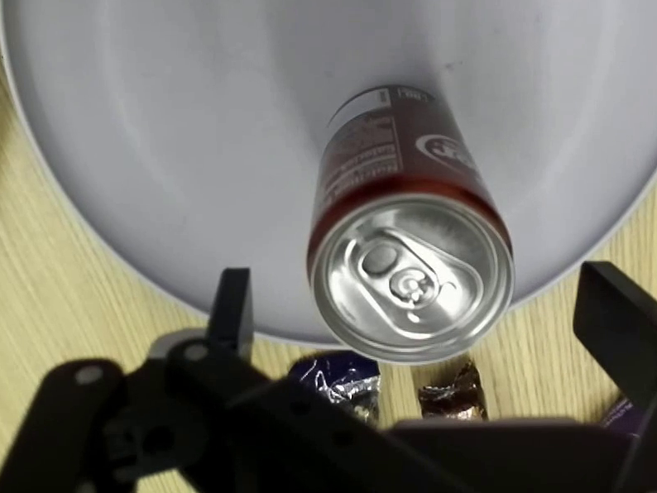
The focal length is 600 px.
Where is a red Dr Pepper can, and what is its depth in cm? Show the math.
Location: (411, 249)
Edge pixels: (307, 273), (485, 187)
Size in the image = √((485 − 307)² + (273 − 187)²) = 198 px
True size ≈ 5.3 cm
Depth = focal length × true size / size in the image = 600 × 5.3 / 198 = 16.1 cm
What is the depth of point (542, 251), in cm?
26.4
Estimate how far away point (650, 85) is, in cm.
23.0
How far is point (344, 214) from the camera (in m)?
0.158
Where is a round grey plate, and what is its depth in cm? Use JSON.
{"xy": [194, 40], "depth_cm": 24.3}
